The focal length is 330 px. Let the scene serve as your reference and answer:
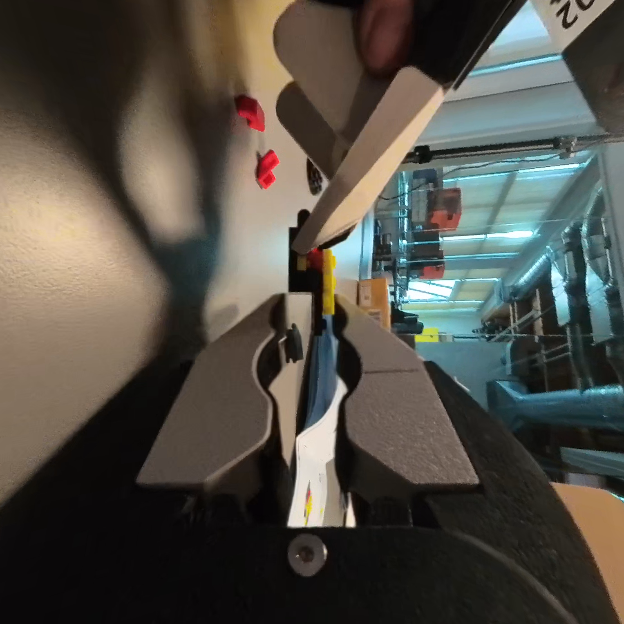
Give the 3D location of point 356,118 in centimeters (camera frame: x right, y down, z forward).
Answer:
(1.4, -6.3, 11.1)

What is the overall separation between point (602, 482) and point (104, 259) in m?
4.158

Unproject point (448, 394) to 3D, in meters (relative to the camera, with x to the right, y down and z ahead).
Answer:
(0.035, 0.021, 0.083)

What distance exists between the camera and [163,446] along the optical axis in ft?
0.228

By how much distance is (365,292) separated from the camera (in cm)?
51.2

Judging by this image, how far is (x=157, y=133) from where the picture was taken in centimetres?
10.2

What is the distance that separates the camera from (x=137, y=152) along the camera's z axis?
0.309 feet

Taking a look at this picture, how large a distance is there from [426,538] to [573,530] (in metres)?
0.027

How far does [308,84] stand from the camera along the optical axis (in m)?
0.112

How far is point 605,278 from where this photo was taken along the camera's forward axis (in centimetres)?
322.9

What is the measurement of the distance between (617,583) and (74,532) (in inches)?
24.24

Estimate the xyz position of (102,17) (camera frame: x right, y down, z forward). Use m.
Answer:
(-0.052, -0.072, 0.084)

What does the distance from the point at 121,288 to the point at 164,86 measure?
6.6 centimetres

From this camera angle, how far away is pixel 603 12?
0.452 ft

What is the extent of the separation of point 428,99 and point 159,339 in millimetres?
108

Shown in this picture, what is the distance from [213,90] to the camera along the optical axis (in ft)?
0.434

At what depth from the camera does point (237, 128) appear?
0.493 ft

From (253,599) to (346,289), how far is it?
0.398 m
